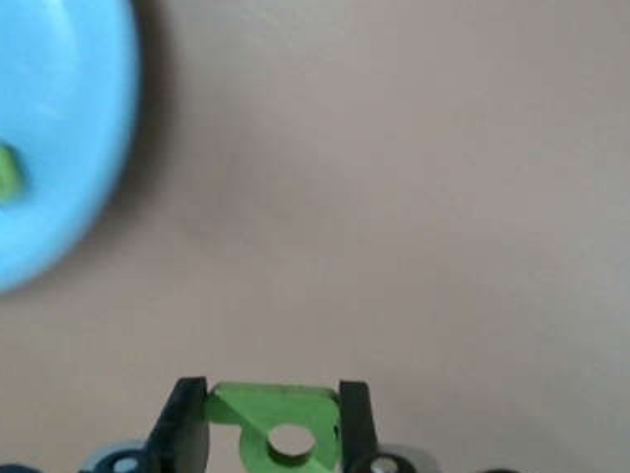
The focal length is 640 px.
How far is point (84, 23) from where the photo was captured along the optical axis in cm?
26.0

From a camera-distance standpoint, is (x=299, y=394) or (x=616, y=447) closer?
(x=299, y=394)

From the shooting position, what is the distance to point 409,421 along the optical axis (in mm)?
272

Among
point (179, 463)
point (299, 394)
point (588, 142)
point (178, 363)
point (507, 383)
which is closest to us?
point (179, 463)

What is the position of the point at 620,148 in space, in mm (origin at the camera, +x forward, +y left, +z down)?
(240, -117, -34)

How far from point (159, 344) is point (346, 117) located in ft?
0.425

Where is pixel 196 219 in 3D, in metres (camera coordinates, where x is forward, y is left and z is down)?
(0.273, 0.051, -0.008)

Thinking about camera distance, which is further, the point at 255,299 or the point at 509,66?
the point at 255,299

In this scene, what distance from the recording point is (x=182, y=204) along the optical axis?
0.273 meters

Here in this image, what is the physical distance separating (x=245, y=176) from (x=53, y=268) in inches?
3.96

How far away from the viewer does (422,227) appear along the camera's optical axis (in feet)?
0.846

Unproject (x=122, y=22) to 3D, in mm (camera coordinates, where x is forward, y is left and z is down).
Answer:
(239, 74, -82)

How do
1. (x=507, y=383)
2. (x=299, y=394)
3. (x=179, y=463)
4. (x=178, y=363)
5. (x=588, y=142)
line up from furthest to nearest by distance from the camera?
(x=178, y=363) → (x=507, y=383) → (x=588, y=142) → (x=299, y=394) → (x=179, y=463)

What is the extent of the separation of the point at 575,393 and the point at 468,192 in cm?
9.1

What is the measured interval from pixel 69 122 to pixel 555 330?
21.9cm

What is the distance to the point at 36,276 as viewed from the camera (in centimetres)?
29.1

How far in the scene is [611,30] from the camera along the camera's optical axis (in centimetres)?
23.4

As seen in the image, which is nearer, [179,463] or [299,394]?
[179,463]

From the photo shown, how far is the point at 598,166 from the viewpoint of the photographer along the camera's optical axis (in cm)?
24.3

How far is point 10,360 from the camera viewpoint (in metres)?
0.301

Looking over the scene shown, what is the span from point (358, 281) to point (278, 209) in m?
0.045

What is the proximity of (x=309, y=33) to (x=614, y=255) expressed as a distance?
14.8cm

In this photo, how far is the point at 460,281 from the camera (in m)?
0.259
